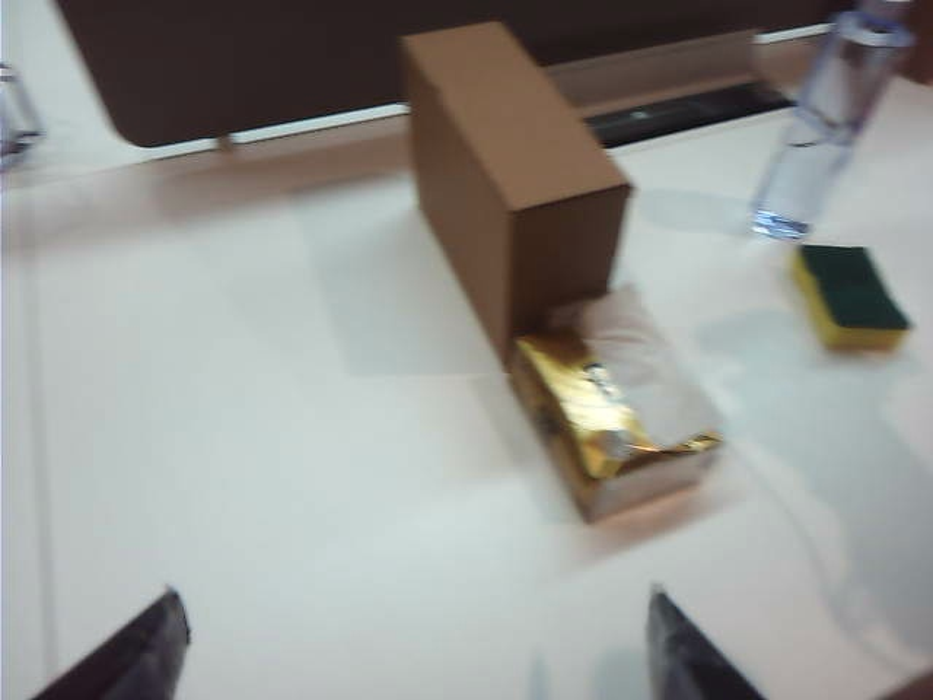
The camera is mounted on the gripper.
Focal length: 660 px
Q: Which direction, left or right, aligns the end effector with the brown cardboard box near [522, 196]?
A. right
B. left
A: A. right
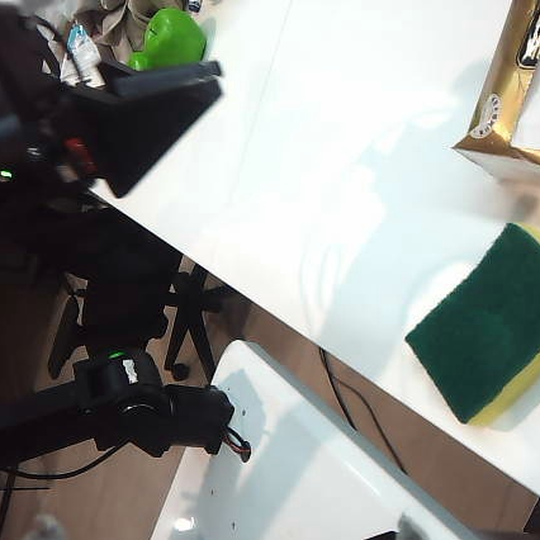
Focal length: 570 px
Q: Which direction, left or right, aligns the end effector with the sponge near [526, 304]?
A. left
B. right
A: B. right
